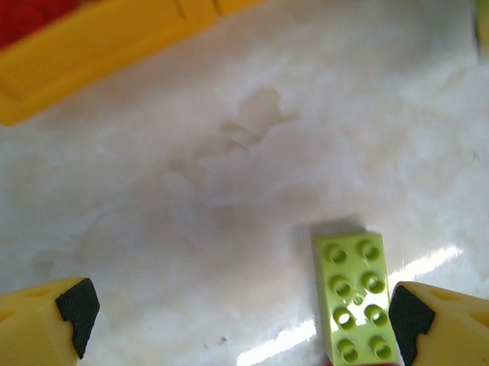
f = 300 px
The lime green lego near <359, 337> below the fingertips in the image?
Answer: Yes
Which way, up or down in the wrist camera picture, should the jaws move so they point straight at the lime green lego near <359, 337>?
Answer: Down
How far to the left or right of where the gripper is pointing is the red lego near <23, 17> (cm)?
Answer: Left 11.2 centimeters
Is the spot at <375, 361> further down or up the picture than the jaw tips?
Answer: Down
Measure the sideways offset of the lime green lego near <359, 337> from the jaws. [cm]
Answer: Right 5.9 centimeters
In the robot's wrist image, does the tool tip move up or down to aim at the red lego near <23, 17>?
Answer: Up
